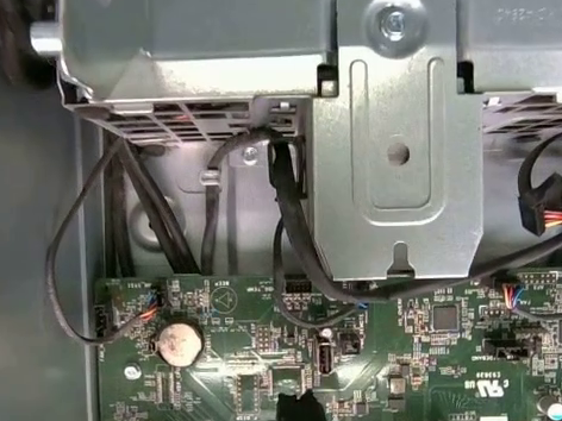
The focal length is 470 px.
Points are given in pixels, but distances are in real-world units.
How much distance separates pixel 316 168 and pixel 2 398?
12.0cm

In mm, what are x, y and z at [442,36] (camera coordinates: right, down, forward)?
(45, -49, 137)

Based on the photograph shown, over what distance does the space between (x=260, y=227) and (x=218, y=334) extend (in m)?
0.055

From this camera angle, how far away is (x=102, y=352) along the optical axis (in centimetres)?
21.5

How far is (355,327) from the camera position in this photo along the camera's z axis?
22.0 cm

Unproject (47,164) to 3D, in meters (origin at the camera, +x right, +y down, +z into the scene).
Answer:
(-0.090, -0.018, 0.176)

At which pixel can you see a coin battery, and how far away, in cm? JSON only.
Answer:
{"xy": [178, 343], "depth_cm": 21.0}

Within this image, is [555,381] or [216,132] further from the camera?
[555,381]

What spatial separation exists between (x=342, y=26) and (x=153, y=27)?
0.054m

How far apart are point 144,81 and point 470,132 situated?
95mm

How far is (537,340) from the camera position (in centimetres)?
22.2

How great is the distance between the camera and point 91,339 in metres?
0.192

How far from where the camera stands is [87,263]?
0.682 ft

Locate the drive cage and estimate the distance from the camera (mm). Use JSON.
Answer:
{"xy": [399, 117], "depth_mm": 137}

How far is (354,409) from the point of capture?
8.67 inches

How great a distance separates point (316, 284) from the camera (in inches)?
6.11

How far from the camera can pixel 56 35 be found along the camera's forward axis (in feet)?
0.423

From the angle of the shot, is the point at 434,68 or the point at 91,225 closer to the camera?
the point at 434,68

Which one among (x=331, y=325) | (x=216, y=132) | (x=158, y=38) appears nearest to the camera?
(x=158, y=38)
